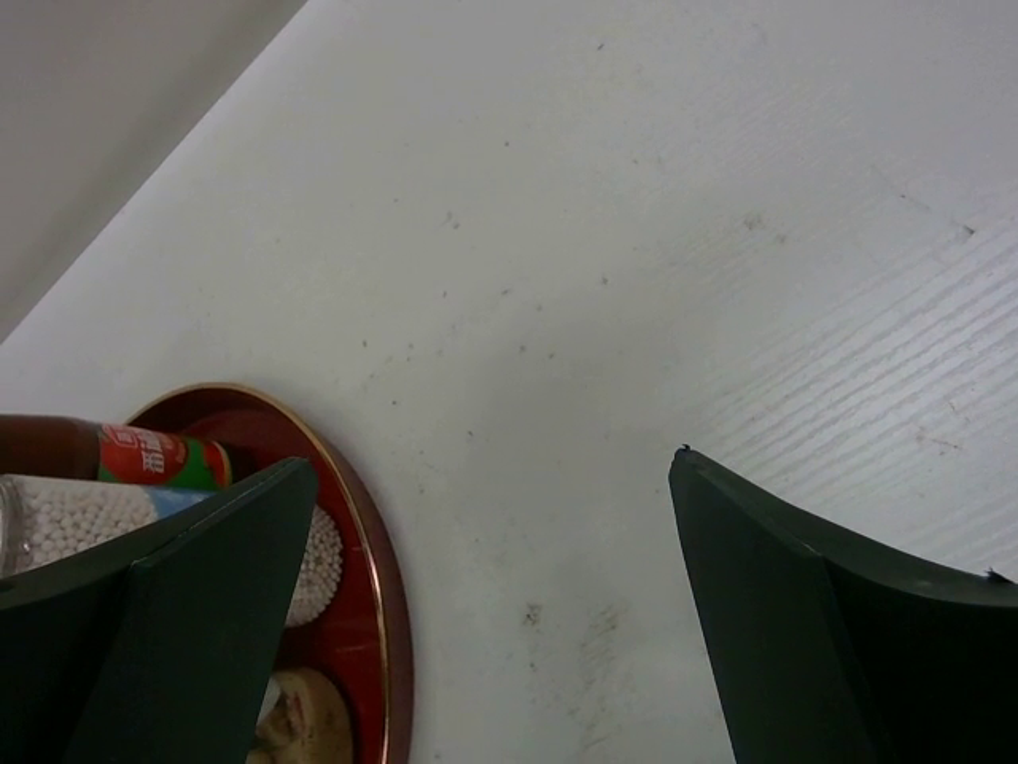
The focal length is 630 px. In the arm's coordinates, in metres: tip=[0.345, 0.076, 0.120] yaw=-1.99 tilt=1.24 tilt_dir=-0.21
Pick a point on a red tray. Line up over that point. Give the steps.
Red tray: pixel (358, 640)
Where the gripper would land: (645, 509)
Gap right in the picture ≈ -0.136 m
Gap up in the picture ≈ -0.049 m
Picture right, in the arm's axes = (cos(yaw), sin(yaw)) = (cos(-1.99), sin(-1.99)) = (-0.407, -0.913)
Picture up, in the arm's axes = (-sin(yaw), cos(yaw)) = (0.913, -0.407)
Move = gap right × picture right + gap up × picture up = -0.136 × (-0.407, -0.913) + (-0.049) × (0.913, -0.407) = (0.011, 0.144) m
Target = tip + move = (0.345, 0.076) + (0.011, 0.144) = (0.356, 0.220) m
Distance to move = √(0.011² + 0.144²) = 0.144 m
Lined up before moving (within 0.02 m)? 0.144 ≥ 0.02, so no
